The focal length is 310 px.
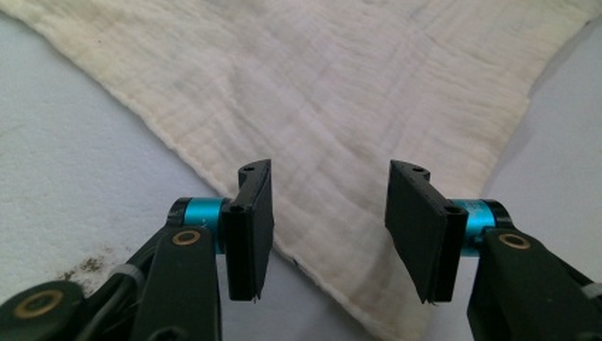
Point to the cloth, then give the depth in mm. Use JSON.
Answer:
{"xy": [334, 112], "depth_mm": 142}

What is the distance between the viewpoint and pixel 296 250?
0.11 metres

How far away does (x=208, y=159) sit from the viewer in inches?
4.96

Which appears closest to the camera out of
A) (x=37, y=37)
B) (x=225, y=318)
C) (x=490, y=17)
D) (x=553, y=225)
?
(x=225, y=318)

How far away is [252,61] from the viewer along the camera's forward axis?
0.506ft

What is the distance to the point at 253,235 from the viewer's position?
0.07 metres

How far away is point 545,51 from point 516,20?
0.03 m

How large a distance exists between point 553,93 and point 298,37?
5.35 inches

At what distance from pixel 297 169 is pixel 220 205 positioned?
51mm

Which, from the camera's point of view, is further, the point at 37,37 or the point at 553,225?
the point at 37,37

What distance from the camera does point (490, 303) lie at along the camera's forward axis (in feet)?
0.21

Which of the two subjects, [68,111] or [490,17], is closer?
[68,111]

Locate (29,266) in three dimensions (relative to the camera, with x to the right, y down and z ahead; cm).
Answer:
(-9.1, 3.2, 10.2)

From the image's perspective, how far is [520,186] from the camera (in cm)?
13.1

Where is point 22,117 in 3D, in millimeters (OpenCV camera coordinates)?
(-118, -23, 130)

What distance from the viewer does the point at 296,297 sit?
0.340 ft

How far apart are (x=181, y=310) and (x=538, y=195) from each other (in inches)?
5.70

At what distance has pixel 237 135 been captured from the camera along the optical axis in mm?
133
